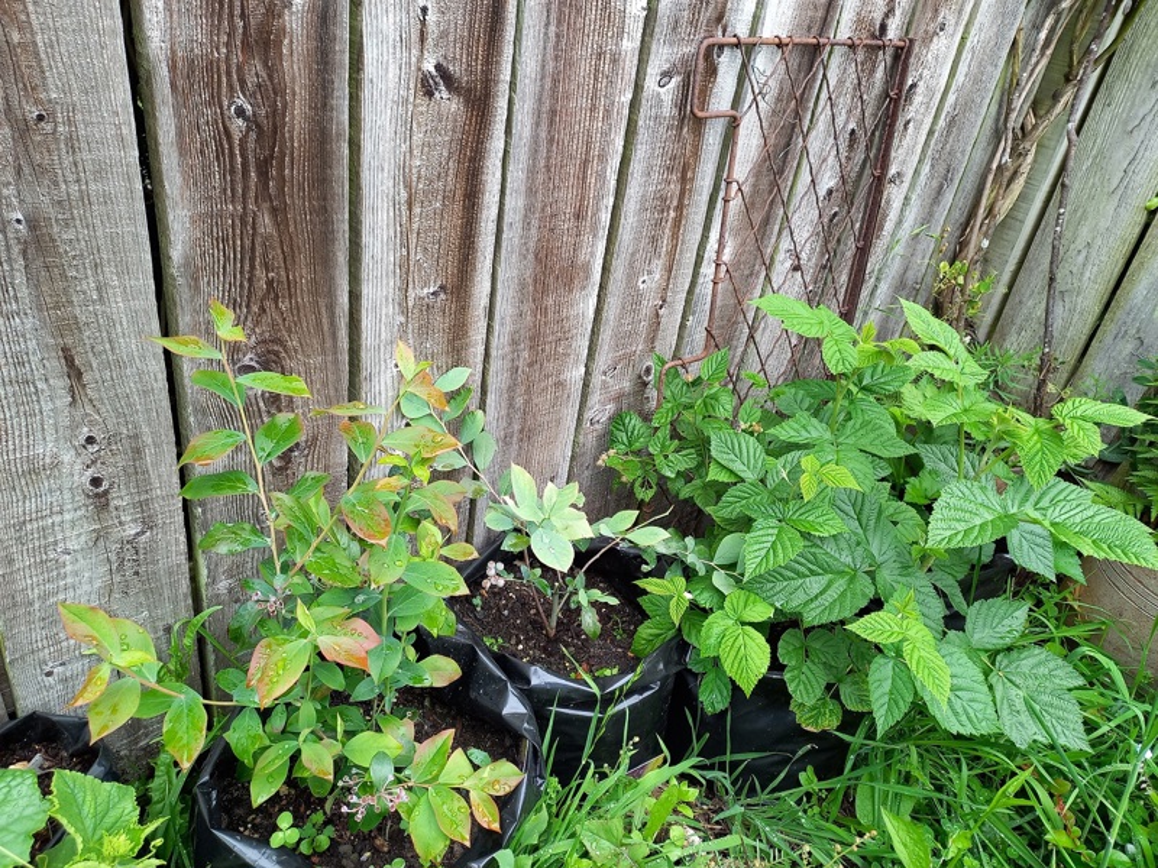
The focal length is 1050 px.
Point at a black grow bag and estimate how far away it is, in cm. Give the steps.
Location: (581, 702)
Endpoints: (476, 560), (656, 754)
Span in pixels = sqrt((656 - 476)^2 + (754 - 560)^2) = 265 px
Actual span ≈ 25.0 cm
Distance = focal length * actual span / span in pixels = 1050 * 25.0 / 265 = 99.1 cm
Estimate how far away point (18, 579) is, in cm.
79.9
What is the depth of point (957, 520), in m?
0.95
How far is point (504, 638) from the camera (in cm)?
101.5
